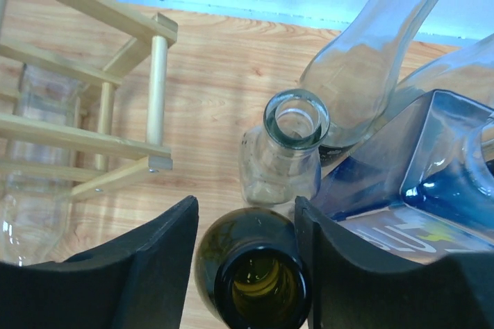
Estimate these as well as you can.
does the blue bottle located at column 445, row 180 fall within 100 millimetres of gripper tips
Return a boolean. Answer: True
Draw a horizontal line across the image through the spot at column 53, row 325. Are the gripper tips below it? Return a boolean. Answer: False.
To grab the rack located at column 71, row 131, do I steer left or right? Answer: Left.
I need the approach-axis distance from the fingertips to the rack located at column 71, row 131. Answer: 49 millimetres.
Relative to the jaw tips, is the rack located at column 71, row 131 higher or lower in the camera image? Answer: Higher.
